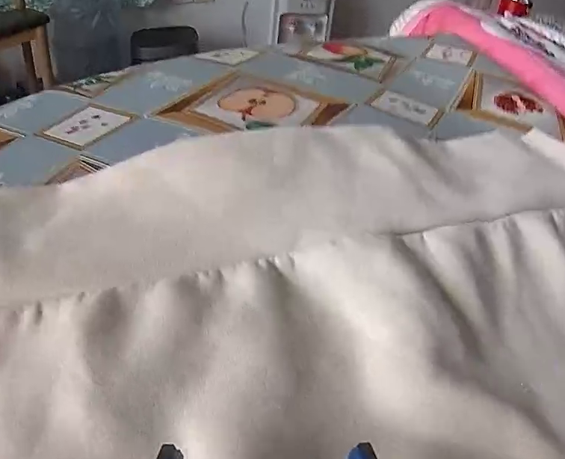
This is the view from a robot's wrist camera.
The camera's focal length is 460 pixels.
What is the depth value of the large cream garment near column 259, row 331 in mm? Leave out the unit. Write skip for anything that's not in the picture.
171
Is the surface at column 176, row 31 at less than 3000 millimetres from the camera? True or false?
True
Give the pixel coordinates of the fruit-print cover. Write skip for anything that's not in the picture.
column 125, row 120
